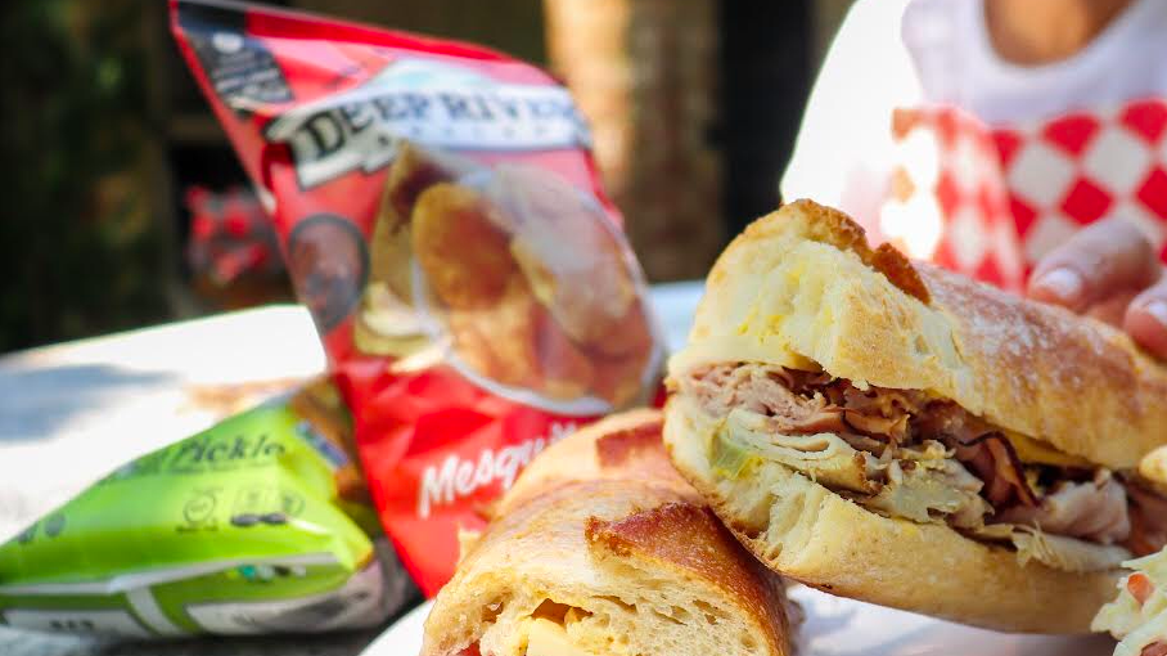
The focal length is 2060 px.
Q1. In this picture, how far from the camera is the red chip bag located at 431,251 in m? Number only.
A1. 0.602

